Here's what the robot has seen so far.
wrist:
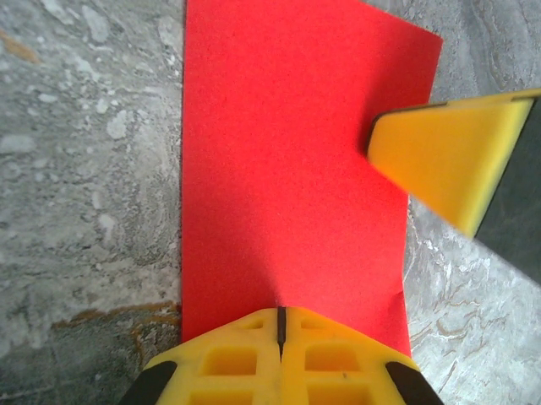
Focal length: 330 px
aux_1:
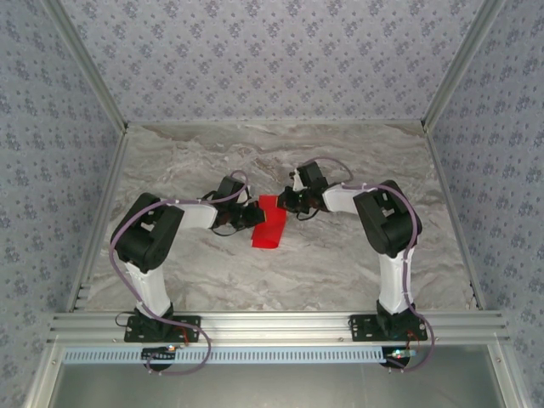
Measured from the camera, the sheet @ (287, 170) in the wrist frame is 3.5 in away.
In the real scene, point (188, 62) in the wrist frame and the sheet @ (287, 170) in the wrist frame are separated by 1.4 in, point to point.
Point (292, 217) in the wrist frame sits 3.6 in from the camera.
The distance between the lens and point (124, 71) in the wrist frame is 2.4 in.
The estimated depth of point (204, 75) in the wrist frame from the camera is 2.8 in.
